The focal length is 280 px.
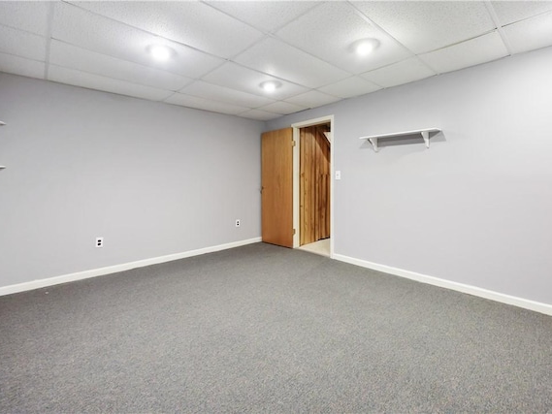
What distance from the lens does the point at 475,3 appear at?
1769 mm

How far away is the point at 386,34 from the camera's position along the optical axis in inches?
83.8

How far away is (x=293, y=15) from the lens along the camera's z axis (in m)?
1.90

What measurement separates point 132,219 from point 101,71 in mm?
1820

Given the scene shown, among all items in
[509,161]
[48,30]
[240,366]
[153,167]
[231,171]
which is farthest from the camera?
[231,171]

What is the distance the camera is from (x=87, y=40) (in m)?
2.25

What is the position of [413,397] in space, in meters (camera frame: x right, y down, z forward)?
(0.75, 1.04, 1.49)

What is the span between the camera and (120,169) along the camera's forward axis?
366cm

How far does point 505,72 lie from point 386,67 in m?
1.07

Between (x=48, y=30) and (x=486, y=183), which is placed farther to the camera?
(x=486, y=183)

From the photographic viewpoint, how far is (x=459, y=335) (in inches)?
80.7

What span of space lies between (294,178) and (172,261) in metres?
2.33

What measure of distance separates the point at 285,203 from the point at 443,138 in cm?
260

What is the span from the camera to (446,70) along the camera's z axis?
2.81 meters

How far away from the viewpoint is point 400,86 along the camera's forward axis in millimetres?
3257

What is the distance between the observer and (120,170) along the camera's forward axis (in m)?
3.66

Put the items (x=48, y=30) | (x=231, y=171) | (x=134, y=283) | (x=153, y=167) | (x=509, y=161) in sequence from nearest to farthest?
(x=48, y=30) < (x=509, y=161) < (x=134, y=283) < (x=153, y=167) < (x=231, y=171)

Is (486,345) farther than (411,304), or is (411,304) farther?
(411,304)

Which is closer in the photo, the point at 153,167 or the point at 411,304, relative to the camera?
the point at 411,304

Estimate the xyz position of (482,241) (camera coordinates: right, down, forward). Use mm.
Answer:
(2074, 350, 2706)

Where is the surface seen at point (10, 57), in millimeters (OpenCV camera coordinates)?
(-2402, -1352, 2559)

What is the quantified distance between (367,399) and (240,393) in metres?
0.70

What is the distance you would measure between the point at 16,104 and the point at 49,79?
0.42m
